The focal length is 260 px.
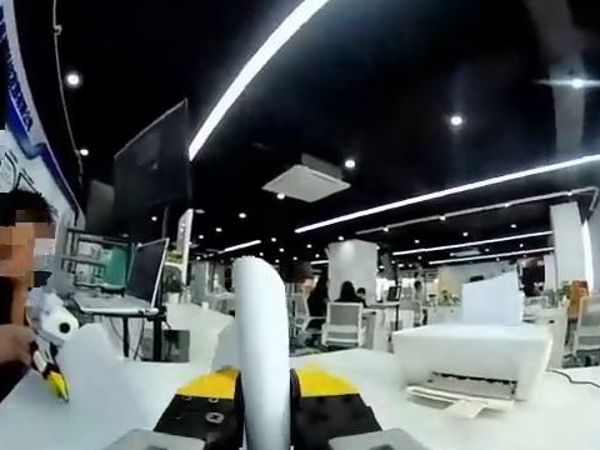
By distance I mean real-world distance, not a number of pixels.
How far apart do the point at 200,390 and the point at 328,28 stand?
235.3 centimetres

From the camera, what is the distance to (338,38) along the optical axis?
179.7cm

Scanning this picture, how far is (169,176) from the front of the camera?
80.0cm

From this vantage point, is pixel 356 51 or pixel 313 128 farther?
pixel 313 128

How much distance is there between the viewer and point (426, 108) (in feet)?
8.00

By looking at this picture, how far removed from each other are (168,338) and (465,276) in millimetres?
5740

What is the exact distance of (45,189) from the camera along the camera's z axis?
2287 millimetres

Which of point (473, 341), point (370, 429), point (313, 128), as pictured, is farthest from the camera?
point (313, 128)

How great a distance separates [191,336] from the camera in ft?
6.23

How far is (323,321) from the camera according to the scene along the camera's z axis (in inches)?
136.75

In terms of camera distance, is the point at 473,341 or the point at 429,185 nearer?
the point at 473,341

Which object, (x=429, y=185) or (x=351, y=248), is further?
(x=351, y=248)

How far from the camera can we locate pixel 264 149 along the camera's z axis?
3.39 metres

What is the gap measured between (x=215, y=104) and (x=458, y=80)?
2363mm

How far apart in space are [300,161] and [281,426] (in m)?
3.31

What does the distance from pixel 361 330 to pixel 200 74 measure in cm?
332.7

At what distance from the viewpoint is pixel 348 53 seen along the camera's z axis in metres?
1.94

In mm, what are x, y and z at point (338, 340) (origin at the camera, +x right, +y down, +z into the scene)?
(485, 1363, 2918)

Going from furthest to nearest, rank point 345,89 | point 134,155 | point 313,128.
point 313,128 > point 345,89 > point 134,155

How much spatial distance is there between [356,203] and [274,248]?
1.96 metres

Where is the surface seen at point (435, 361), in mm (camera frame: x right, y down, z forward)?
(355, 328, 536)

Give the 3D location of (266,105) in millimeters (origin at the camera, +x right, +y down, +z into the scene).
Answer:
(-320, -1290, 2617)

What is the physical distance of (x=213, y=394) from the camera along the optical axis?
7.4 cm
